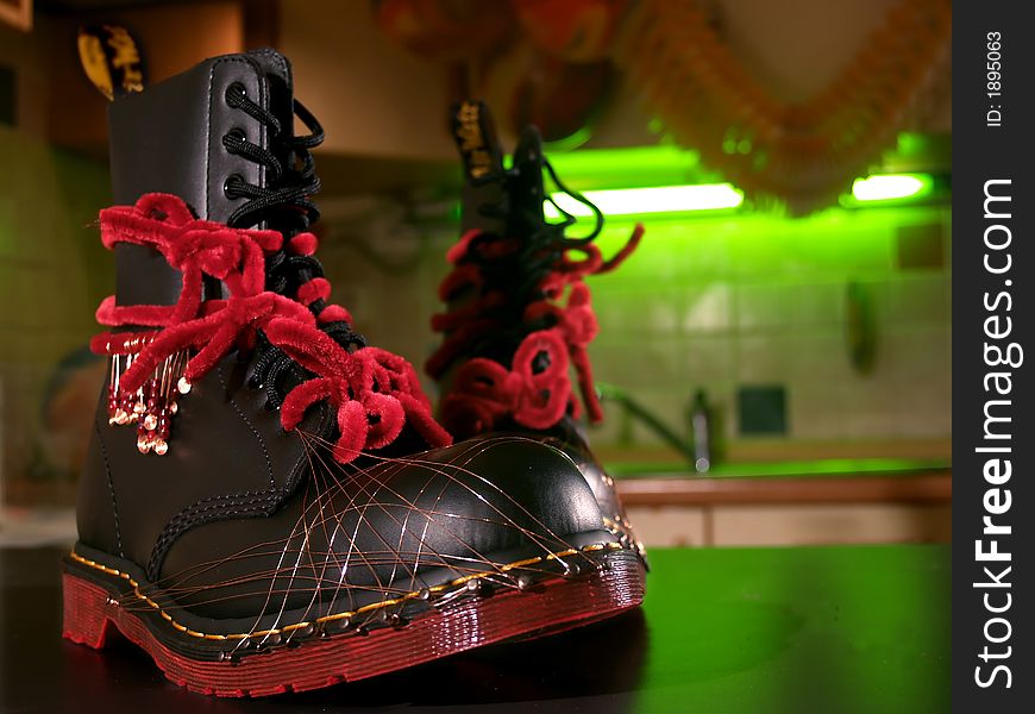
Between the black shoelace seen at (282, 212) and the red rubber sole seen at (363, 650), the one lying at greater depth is the black shoelace.
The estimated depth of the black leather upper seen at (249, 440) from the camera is 0.65 m.
